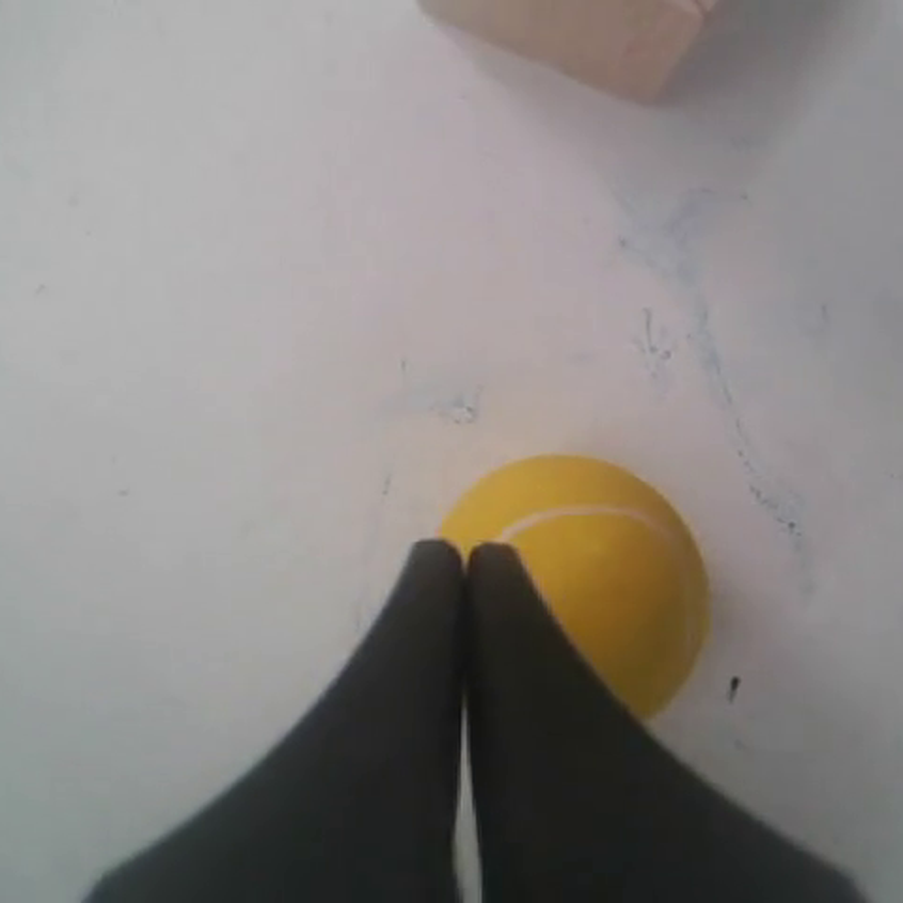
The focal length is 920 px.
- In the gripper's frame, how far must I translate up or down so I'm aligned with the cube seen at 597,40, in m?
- 0.077m up
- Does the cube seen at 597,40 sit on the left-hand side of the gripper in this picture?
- no
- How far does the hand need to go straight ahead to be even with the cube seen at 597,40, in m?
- 0.115m
